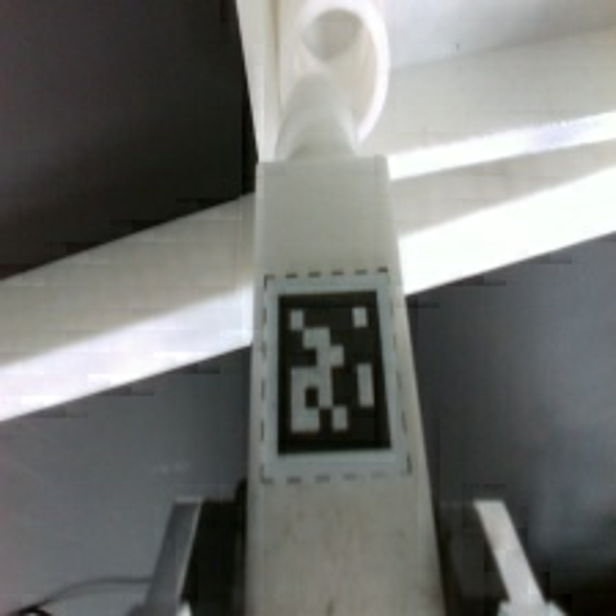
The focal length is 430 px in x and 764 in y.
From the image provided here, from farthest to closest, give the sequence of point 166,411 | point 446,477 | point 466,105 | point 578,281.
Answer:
point 446,477, point 166,411, point 578,281, point 466,105

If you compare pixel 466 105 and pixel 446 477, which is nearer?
pixel 466 105

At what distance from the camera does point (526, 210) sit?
158 millimetres

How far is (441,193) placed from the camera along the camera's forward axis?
162 mm

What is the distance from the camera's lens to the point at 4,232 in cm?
18.8

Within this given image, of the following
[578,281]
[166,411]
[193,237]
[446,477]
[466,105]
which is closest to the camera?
[466,105]

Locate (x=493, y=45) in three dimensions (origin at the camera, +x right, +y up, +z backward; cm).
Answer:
(6.6, 5.3, -15.8)

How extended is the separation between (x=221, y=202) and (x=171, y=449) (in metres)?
0.131

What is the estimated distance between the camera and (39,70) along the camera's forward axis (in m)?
0.156

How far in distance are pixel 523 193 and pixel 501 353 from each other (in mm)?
108

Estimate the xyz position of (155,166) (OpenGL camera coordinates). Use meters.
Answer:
(-0.064, 0.031, -0.177)

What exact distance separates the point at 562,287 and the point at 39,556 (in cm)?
38.0

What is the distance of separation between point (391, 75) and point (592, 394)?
20.6 centimetres

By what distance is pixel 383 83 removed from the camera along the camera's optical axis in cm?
13.1

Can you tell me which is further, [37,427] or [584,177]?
[37,427]

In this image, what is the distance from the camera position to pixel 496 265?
0.557ft

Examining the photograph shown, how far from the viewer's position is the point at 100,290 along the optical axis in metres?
0.185

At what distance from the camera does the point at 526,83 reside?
0.150 metres

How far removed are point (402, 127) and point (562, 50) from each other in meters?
0.060

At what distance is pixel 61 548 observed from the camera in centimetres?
33.6

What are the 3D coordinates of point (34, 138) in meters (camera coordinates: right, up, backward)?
(-0.107, 0.036, -0.168)

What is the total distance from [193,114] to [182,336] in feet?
0.165
